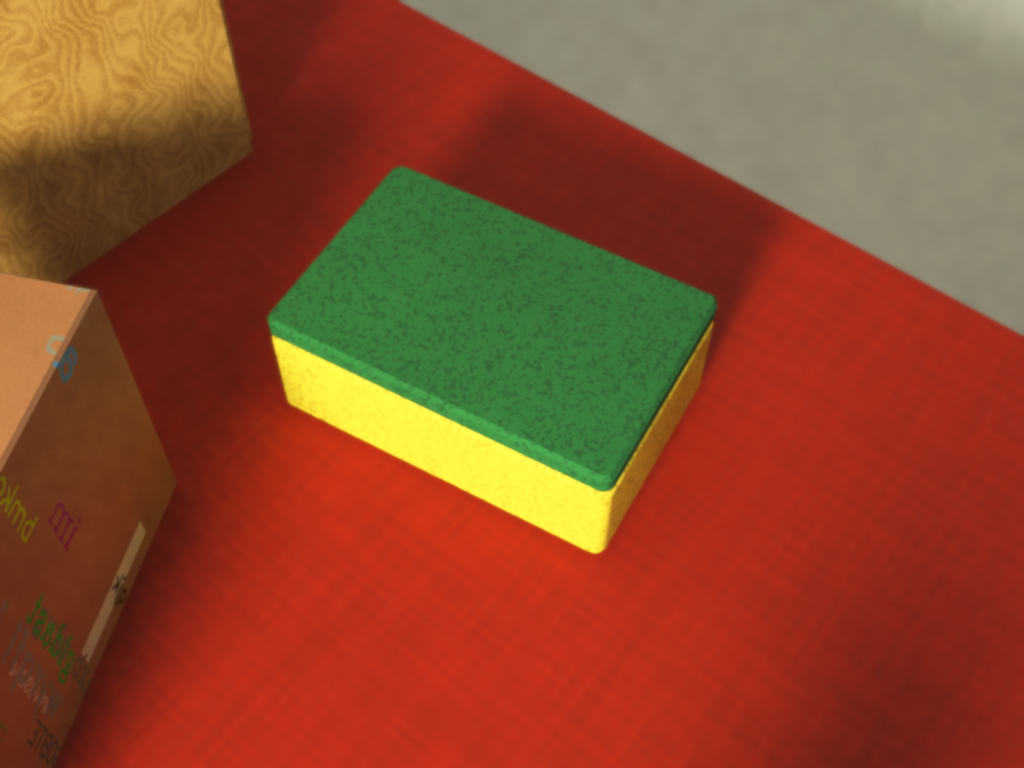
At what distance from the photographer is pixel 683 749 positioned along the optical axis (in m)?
0.262

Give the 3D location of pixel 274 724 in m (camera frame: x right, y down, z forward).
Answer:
(-0.050, 0.072, 0.264)

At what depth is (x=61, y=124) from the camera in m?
0.302

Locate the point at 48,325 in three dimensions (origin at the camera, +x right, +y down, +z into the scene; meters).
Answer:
(-0.086, -0.011, 0.232)

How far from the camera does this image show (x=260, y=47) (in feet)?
1.268

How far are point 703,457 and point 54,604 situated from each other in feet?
0.490

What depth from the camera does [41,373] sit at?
226 mm

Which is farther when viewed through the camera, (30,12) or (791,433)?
(791,433)

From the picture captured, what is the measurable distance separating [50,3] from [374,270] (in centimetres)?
9.3

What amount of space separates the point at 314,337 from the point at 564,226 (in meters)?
0.094

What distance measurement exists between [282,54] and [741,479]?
0.641 ft

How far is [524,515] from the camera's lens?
0.948ft

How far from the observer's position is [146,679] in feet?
0.885

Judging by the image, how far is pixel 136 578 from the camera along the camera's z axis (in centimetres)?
28.4

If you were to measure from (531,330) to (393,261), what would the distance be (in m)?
0.038

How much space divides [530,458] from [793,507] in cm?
6.9

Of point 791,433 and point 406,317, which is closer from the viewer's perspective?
point 406,317

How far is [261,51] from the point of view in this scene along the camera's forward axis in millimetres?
386

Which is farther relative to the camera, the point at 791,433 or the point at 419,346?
the point at 791,433

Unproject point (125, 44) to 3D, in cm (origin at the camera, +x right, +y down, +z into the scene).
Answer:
(-9.3, -8.2, 30.3)

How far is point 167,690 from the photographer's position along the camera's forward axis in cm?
26.9
